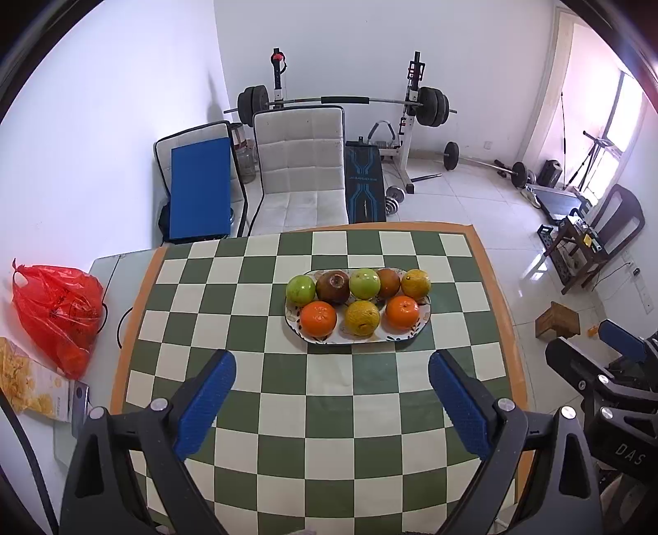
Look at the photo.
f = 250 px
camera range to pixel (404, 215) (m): 1.69
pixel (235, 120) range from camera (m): 1.75
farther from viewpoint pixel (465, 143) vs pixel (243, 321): pixel (465, 143)
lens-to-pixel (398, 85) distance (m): 1.57
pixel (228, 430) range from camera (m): 0.35
